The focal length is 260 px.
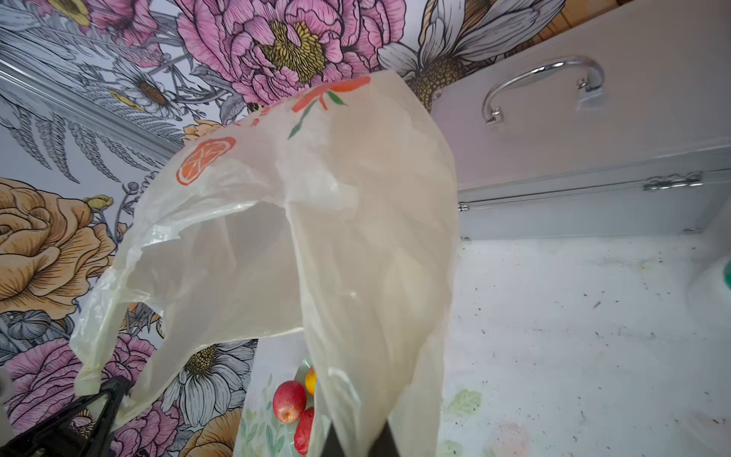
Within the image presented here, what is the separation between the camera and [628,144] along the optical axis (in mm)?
207

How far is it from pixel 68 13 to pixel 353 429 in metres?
0.663

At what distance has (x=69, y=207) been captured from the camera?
0.542 metres

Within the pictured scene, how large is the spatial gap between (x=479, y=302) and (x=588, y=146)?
0.236m

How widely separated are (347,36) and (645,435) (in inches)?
21.94

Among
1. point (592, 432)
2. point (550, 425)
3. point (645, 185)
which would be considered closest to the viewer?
point (645, 185)

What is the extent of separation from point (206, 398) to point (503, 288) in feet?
2.537

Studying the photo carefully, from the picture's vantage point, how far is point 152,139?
641 millimetres

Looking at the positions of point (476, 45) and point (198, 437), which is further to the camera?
point (198, 437)

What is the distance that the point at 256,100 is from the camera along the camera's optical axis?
0.496 m

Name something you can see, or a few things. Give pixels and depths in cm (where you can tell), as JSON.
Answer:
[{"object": "bag", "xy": [316, 237]}, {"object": "silver metal case", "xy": [593, 138], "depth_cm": 22.4}]

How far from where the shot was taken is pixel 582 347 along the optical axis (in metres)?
0.304

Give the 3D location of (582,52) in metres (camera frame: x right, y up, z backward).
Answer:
(0.218, 0.173, -0.249)

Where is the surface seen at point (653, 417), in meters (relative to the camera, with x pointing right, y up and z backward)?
(0.297, -0.163, -0.255)

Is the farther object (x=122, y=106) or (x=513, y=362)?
(x=122, y=106)

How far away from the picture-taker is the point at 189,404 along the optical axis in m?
0.661

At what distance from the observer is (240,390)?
0.760m

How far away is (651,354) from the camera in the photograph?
0.881ft
